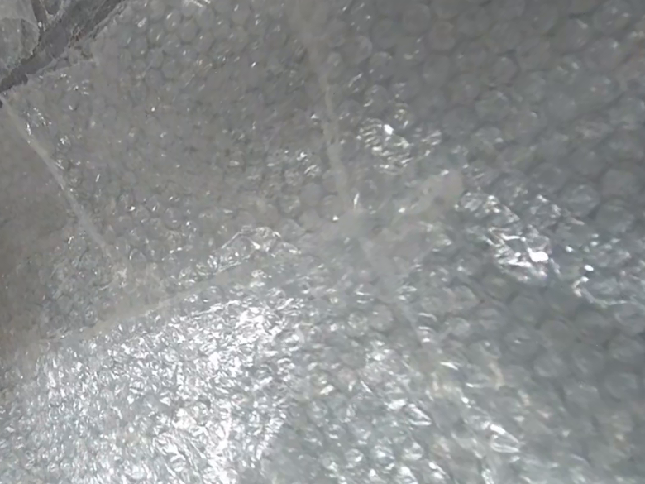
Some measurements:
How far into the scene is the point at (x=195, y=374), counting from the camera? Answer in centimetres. 26.2
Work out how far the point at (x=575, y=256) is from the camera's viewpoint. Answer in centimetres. 22.7
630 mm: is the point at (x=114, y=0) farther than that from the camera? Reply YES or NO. NO
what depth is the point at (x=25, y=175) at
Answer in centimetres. 30.4
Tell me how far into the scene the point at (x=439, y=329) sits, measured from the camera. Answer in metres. 0.235
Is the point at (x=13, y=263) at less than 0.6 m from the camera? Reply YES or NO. YES
